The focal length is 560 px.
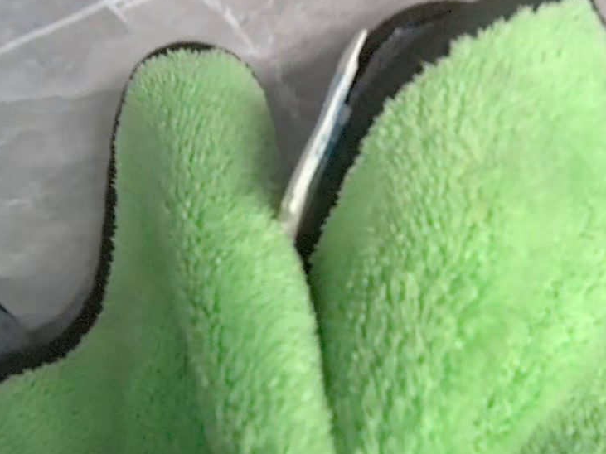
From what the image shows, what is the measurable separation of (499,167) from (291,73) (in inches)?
3.84

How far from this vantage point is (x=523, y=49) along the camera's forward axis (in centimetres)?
10.6

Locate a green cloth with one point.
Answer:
(419, 347)

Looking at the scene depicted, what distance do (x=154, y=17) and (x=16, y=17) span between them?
4.1 cm

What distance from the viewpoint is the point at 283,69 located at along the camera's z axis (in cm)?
17.9

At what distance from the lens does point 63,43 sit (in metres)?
0.177

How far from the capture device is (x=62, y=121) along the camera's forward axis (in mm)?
169

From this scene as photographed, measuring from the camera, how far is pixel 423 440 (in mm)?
82

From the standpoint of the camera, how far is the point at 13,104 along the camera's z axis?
17.0cm

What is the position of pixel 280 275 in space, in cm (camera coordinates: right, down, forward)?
(-0.4, 0.8, 9.4)

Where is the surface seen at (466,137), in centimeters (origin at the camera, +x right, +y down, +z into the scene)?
(2.9, -1.5, 9.7)

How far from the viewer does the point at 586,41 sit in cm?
11.2

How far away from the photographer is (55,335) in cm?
14.9

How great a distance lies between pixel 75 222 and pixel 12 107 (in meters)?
0.040
